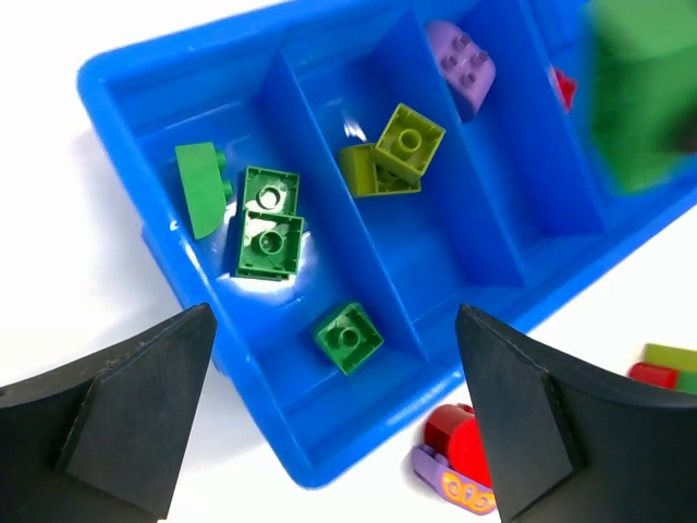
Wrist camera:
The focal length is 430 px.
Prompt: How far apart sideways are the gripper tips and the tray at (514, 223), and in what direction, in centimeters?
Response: 13.4 centimeters right to line up with the tray at (514, 223).

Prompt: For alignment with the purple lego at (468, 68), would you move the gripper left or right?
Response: Confirmed: right.

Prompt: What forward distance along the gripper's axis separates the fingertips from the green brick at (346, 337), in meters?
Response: Around 0.051 meters forward.

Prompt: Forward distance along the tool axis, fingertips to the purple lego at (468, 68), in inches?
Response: Roughly 7.3 inches.

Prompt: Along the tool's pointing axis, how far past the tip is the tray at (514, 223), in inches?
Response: The tray at (514, 223) is 6.0 inches ahead.

